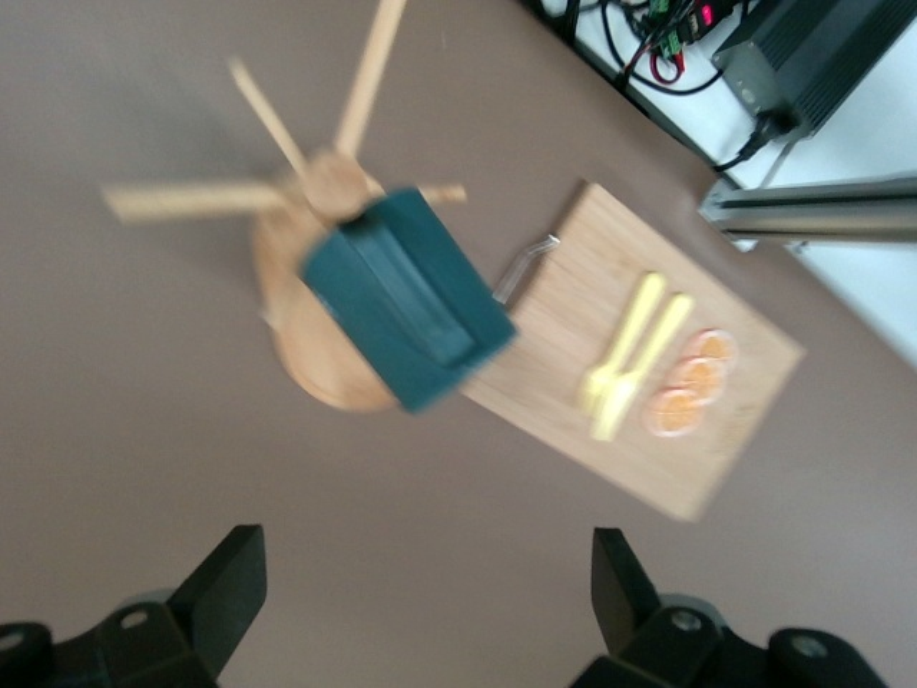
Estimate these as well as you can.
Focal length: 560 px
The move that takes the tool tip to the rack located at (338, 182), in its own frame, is thirty-seven millimetres left, one hundred twenty-one millimetres up and fifty-six millimetres forward.
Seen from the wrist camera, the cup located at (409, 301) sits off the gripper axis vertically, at seventy-six millimetres up.
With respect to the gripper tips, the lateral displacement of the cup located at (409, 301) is twelve millimetres left.
